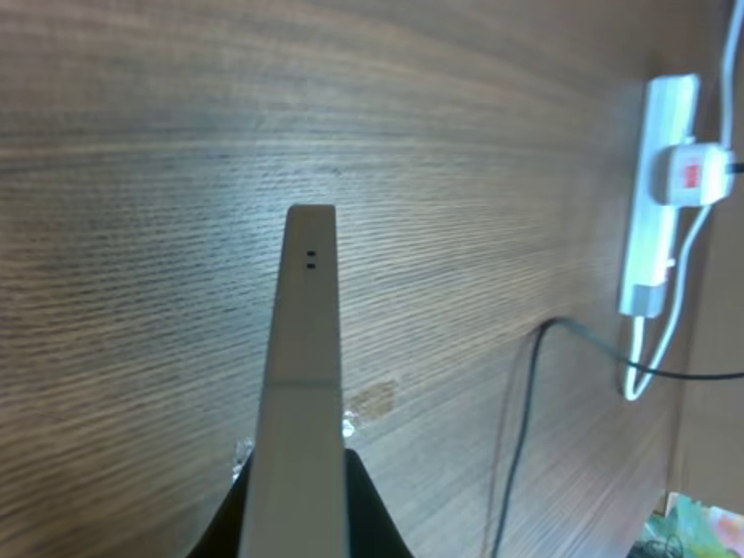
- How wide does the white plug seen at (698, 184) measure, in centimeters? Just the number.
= 5.1
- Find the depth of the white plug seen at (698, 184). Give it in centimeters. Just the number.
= 40.0
